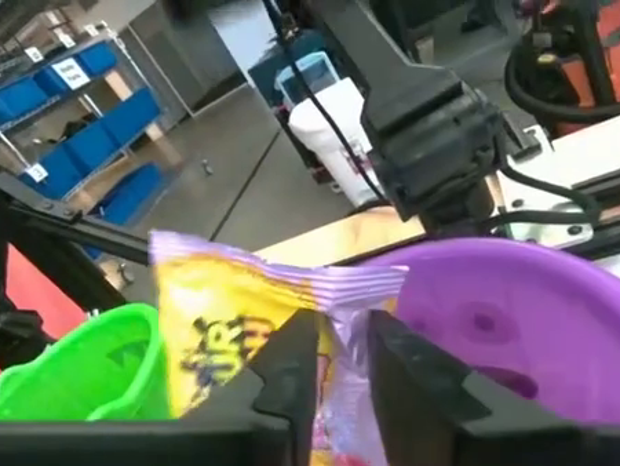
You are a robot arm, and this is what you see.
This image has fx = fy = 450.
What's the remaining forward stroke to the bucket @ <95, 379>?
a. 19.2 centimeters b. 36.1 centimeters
a.
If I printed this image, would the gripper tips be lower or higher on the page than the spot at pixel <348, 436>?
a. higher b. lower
a.
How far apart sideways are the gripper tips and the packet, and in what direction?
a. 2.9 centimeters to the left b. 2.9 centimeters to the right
a.
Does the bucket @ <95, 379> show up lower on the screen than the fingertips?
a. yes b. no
a.
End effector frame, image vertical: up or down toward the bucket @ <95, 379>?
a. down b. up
a.
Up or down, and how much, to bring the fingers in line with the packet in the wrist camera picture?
0.7 centimeters up
